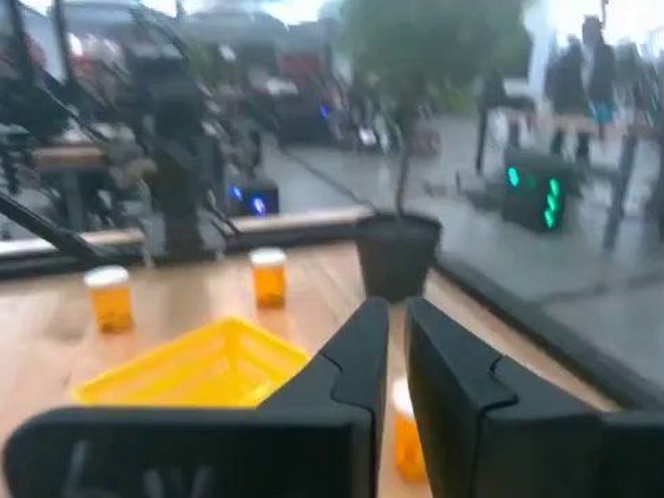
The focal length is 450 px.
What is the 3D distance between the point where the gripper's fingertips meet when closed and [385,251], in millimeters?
449

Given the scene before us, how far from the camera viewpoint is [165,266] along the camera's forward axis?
0.72 meters

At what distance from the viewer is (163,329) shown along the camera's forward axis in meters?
0.54

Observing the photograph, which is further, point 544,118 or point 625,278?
point 544,118

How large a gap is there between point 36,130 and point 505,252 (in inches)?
110.83

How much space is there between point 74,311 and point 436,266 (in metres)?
0.51

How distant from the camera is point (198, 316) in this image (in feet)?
1.90

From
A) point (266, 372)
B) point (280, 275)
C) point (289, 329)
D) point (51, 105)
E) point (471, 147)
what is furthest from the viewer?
point (471, 147)

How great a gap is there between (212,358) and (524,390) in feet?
1.31

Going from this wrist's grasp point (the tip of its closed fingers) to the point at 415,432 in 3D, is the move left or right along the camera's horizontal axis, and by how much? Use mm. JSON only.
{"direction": "right", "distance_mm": 46}

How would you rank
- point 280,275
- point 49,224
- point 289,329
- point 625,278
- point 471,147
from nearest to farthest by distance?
point 289,329 < point 280,275 < point 49,224 < point 625,278 < point 471,147

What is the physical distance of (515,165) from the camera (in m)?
3.42

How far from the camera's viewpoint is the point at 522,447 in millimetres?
49

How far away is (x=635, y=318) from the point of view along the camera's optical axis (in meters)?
2.27

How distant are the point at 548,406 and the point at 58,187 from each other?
2181mm

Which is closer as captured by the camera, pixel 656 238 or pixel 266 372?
pixel 266 372

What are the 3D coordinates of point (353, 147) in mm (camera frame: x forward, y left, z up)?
(3998, -195, 906)

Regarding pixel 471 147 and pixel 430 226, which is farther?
pixel 471 147

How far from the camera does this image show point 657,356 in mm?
1933

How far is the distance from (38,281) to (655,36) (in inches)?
121.77

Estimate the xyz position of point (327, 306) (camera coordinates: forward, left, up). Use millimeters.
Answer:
(605, 6, -77)

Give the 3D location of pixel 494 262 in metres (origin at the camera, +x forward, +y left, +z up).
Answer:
(2.968, -1.090, -0.087)

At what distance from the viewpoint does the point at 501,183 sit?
355.1 cm

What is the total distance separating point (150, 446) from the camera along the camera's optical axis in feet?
0.11

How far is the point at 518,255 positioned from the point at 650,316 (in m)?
0.94

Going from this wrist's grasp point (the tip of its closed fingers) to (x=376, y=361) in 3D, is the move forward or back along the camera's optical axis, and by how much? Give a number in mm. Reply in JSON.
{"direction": "back", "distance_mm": 36}

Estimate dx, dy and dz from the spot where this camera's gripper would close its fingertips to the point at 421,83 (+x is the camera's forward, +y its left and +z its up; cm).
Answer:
(39.4, -8.7, 20.5)
